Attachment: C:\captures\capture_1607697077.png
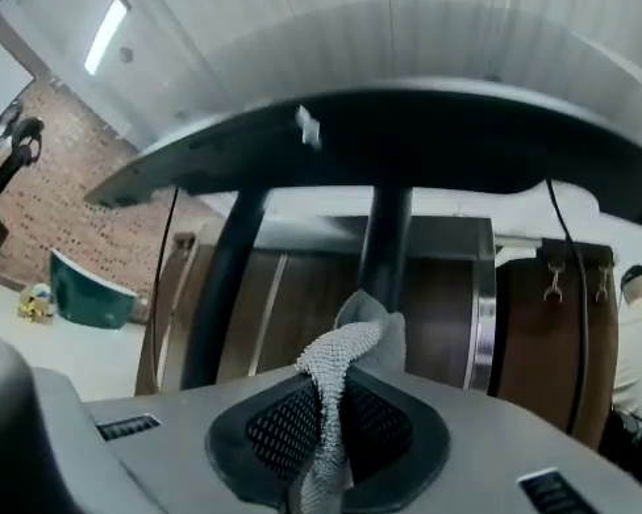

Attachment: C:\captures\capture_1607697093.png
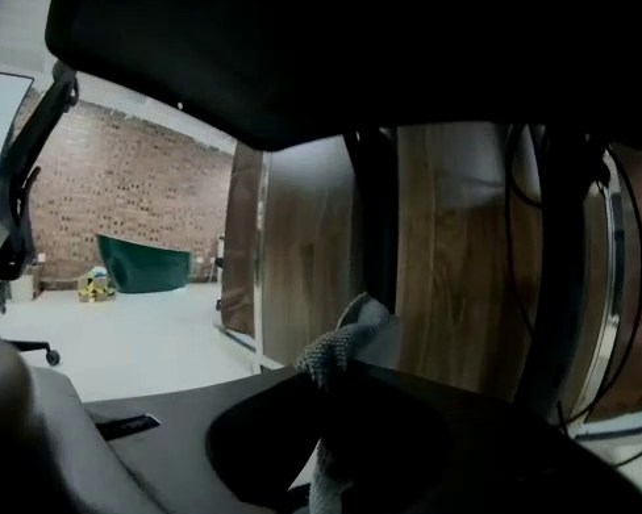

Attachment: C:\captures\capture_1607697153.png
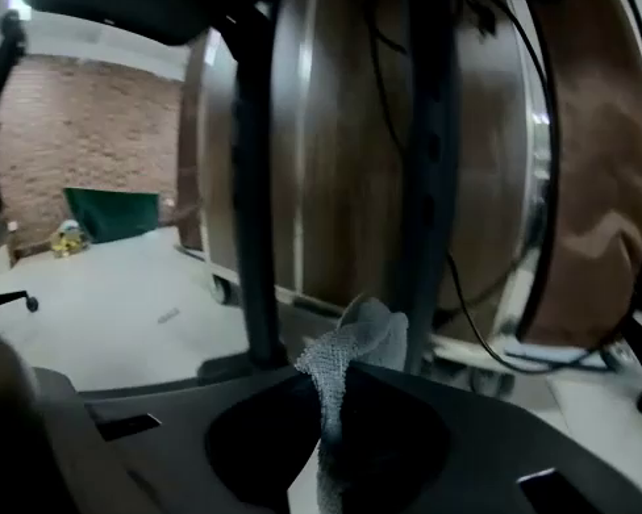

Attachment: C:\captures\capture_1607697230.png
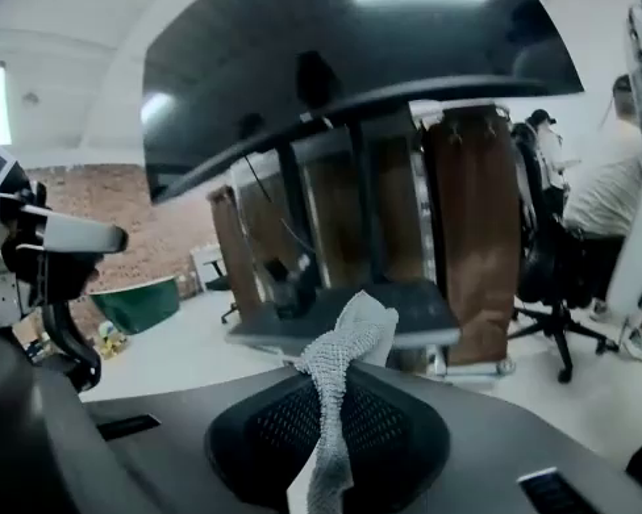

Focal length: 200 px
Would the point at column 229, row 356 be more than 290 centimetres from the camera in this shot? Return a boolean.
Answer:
false
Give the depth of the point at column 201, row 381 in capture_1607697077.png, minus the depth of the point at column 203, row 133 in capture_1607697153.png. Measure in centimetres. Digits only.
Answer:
-26.9
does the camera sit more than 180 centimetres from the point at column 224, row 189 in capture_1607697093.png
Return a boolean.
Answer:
true
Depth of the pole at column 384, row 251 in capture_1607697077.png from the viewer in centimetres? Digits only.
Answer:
20.0
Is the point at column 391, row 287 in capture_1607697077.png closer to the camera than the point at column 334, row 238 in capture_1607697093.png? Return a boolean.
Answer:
true
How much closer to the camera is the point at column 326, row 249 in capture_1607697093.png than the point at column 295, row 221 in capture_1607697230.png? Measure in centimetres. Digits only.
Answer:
13.9
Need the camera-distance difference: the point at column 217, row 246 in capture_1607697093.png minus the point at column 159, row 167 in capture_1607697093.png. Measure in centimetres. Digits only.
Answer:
113.3
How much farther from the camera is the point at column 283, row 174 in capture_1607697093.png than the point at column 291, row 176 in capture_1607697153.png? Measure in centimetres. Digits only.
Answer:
15.8
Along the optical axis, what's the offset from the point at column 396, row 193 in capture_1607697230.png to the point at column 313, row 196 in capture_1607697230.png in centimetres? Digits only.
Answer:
12.8
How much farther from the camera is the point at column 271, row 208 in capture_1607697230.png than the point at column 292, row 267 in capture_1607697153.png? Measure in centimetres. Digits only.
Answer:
40.6
